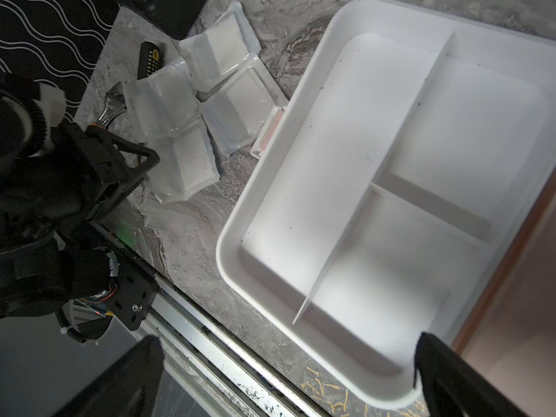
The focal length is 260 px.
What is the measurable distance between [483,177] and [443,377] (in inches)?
5.20

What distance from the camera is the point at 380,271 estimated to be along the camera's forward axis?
17.6 centimetres

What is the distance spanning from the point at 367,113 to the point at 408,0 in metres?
0.214

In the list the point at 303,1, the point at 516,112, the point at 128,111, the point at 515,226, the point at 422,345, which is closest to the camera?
the point at 422,345

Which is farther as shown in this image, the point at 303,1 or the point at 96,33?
the point at 96,33

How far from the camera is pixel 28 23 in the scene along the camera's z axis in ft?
1.531

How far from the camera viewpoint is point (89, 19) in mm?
522

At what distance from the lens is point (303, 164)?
0.209 m

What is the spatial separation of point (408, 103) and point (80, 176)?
0.285 metres

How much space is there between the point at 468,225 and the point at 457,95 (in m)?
0.082

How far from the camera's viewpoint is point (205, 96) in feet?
1.274

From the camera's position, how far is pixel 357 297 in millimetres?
181

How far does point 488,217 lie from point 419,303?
0.218 feet

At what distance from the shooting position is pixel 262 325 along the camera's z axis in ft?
1.041

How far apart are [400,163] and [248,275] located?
139 millimetres

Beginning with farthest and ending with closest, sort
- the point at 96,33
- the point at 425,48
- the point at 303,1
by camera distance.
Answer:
the point at 96,33 → the point at 303,1 → the point at 425,48

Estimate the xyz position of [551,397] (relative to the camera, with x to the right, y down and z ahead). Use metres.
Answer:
(0.160, 0.102, 0.144)

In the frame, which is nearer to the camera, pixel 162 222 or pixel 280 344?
pixel 280 344

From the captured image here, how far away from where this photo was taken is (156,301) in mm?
380

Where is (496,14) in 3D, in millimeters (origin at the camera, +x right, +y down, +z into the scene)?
(234, -194, 260)

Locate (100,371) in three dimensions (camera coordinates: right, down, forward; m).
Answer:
(-0.260, 0.225, 0.403)

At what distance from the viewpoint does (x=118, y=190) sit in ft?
0.852

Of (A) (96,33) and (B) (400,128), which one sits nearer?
(B) (400,128)
